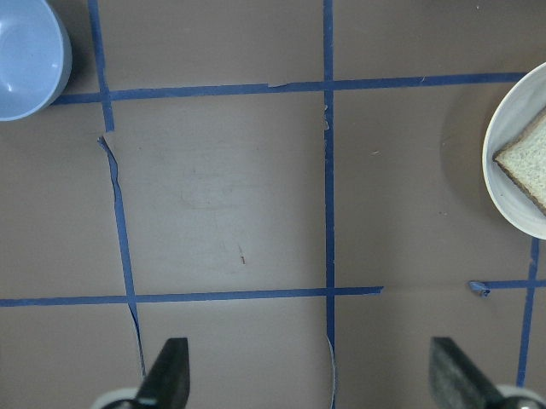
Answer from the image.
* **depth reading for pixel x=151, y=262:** 467 mm
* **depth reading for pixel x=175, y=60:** 417 mm
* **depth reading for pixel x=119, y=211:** 454 mm
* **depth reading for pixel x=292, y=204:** 451 mm
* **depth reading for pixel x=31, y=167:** 443 mm
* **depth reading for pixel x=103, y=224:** 457 mm
